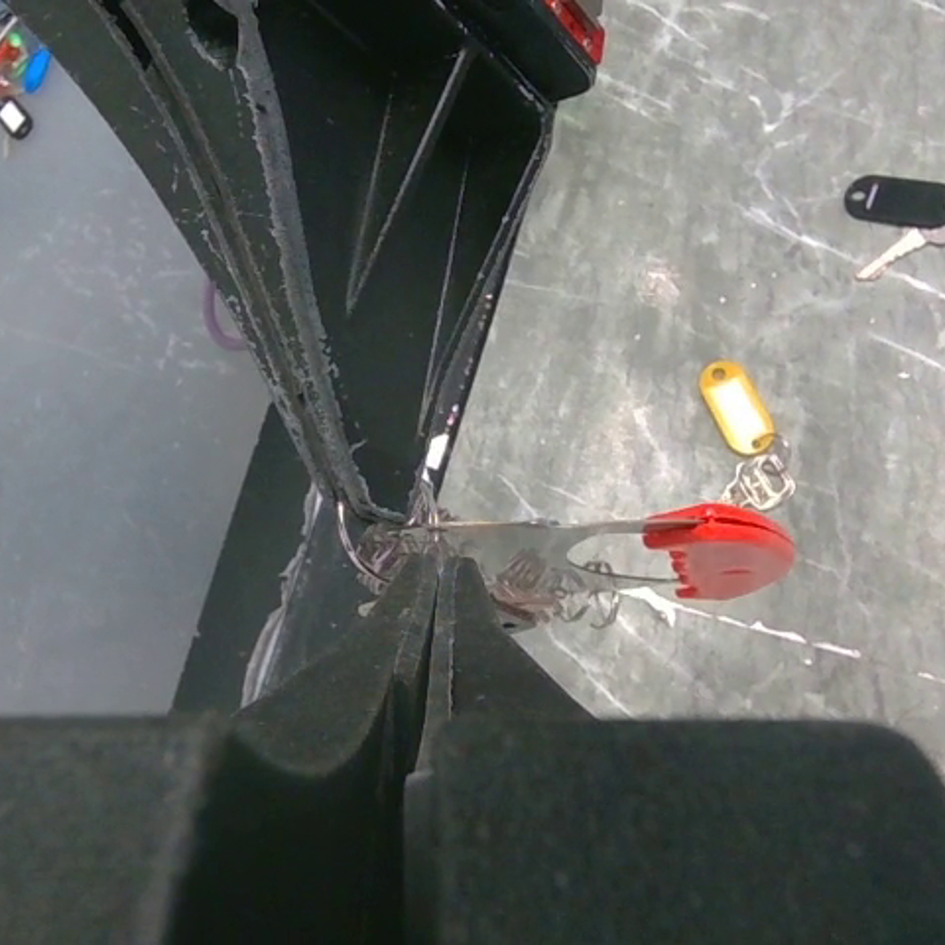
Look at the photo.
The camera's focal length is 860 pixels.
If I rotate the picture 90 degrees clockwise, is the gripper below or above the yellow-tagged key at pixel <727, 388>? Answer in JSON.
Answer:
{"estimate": "above"}
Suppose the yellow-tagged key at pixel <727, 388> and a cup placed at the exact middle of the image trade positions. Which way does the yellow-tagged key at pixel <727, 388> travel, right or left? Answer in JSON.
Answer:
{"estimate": "left"}
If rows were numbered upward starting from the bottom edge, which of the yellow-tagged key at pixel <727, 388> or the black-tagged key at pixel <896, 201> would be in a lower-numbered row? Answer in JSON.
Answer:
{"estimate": "the yellow-tagged key"}
